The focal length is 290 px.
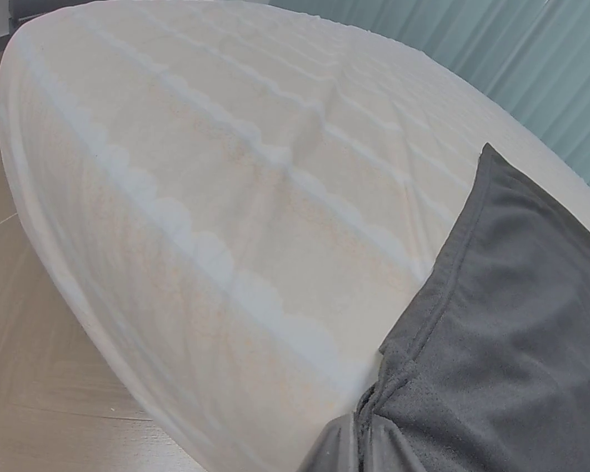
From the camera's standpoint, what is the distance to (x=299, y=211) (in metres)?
0.156

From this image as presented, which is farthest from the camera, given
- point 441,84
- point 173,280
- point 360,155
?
point 441,84

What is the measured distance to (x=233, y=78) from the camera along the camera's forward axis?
245mm

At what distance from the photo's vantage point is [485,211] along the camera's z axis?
21.3cm

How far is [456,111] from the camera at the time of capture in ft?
1.552

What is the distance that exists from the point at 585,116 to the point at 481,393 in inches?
68.29

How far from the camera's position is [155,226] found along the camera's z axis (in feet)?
0.438

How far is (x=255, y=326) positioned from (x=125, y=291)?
2.87 inches

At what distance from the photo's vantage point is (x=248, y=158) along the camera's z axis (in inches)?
6.82

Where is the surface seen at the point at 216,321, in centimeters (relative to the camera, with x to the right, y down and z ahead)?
(-3.3, 3.4, 11.5)

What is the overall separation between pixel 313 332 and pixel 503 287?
13.6 centimetres

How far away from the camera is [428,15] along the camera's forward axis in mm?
1303

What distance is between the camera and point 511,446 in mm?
90

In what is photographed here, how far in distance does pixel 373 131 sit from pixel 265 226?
0.168 meters

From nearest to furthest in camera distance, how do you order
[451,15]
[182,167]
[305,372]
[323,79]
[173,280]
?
[305,372] → [173,280] → [182,167] → [323,79] → [451,15]

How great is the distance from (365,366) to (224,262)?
2.90 inches

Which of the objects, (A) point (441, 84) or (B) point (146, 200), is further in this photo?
(A) point (441, 84)

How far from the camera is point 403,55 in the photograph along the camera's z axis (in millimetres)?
749

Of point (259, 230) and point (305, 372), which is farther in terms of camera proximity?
point (259, 230)

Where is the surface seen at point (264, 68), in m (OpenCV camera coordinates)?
(-0.037, -0.172, 0.284)

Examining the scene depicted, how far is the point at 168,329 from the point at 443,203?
0.674 feet

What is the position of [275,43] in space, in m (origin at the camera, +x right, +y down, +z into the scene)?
(-0.037, -0.267, 0.372)
